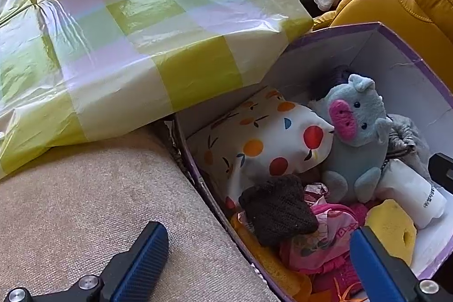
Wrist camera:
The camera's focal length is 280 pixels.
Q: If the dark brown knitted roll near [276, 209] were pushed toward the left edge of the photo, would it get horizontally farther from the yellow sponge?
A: yes
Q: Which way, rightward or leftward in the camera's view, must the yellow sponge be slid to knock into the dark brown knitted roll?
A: leftward
